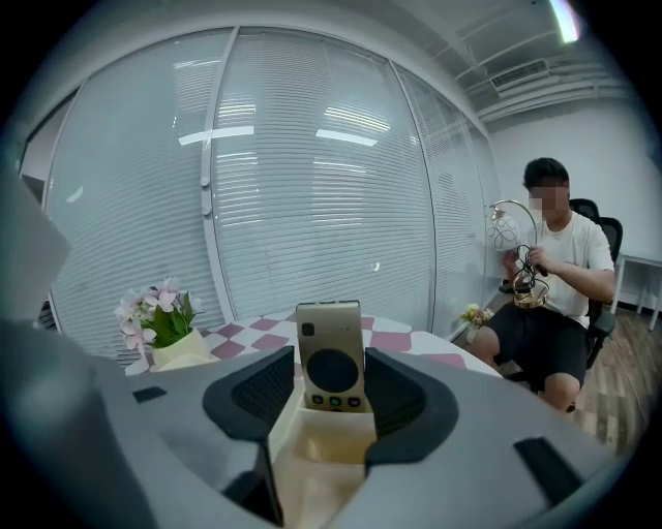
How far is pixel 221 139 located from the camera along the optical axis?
38.4cm

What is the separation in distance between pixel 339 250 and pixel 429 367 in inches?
21.72

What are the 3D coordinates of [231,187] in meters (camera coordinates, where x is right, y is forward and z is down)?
(-0.331, 0.430, -0.272)

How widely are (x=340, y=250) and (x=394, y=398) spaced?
1.827ft

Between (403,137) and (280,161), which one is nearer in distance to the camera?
(280,161)

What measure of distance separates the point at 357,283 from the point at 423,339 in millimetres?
390

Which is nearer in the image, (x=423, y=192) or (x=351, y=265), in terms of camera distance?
(x=351, y=265)

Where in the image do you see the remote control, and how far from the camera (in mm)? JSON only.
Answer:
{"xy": [332, 351], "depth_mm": 100}

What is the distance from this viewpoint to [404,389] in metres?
0.06

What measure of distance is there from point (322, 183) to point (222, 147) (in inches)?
15.18

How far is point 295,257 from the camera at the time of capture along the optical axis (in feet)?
1.78

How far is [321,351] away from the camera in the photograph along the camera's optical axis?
101mm

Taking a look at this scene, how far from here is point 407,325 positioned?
13.24 inches

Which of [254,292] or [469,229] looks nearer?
[254,292]

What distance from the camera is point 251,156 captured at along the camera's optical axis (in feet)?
1.44

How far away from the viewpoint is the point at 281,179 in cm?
48.9

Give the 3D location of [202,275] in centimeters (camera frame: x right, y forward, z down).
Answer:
(-42.1, 42.5, 1.9)

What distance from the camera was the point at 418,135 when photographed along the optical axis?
713mm
